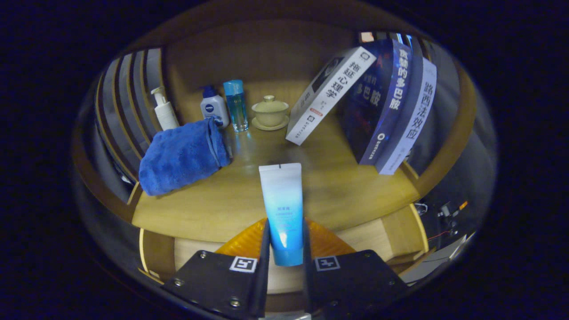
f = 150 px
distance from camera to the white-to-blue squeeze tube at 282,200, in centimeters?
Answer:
12.5 centimeters
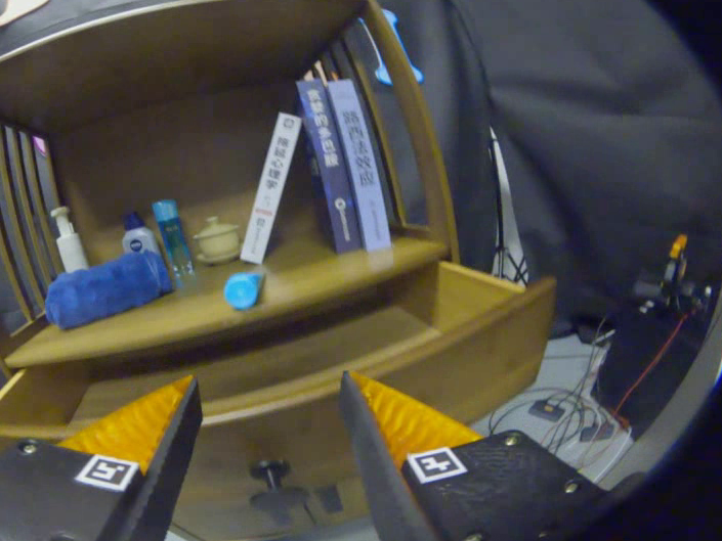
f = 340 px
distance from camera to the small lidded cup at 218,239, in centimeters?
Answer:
50.5 centimeters
